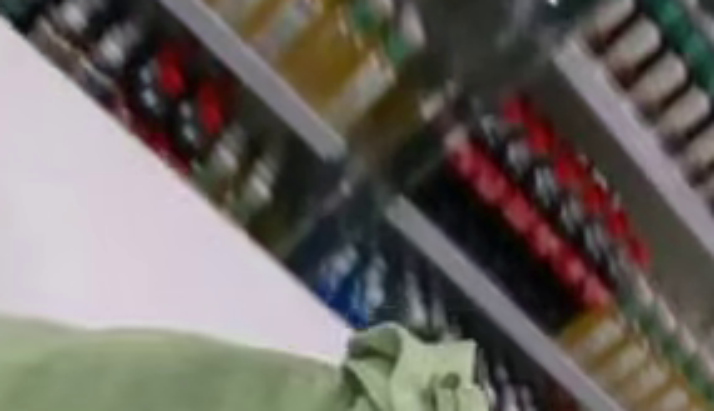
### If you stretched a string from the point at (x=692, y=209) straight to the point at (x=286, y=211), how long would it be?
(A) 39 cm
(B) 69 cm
(B) 69 cm

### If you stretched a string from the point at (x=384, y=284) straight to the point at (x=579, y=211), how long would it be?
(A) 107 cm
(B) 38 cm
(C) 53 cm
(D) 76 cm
(B) 38 cm

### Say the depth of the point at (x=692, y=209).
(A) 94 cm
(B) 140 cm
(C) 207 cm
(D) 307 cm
(B) 140 cm

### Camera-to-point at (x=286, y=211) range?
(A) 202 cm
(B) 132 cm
(B) 132 cm

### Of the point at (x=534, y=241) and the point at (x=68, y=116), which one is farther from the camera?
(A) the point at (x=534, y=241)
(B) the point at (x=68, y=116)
(A) the point at (x=534, y=241)

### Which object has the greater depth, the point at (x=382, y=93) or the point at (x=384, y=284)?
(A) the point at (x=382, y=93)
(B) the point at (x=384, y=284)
(B) the point at (x=384, y=284)

